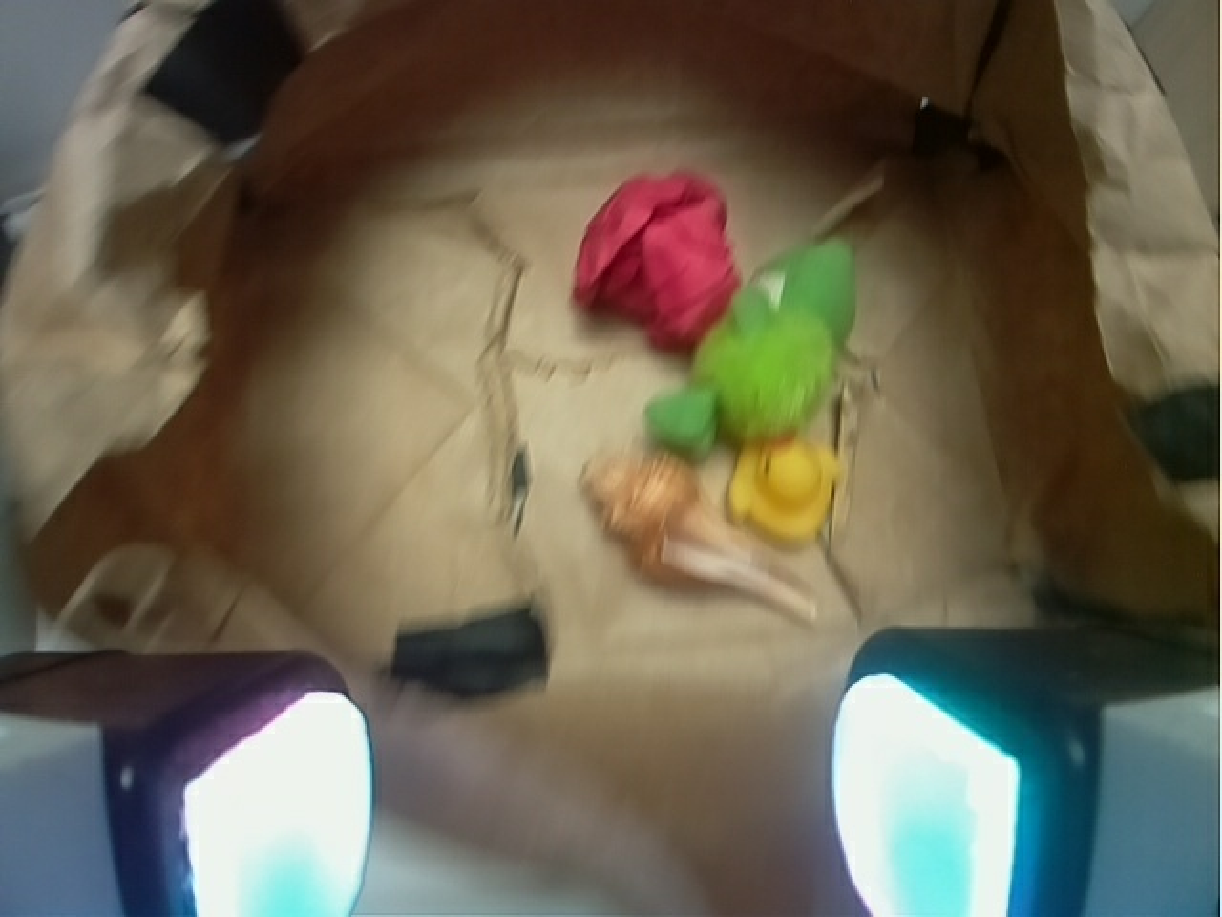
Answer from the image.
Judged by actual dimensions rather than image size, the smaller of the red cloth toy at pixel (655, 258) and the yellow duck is the yellow duck.
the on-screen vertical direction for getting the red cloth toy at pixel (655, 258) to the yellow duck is down
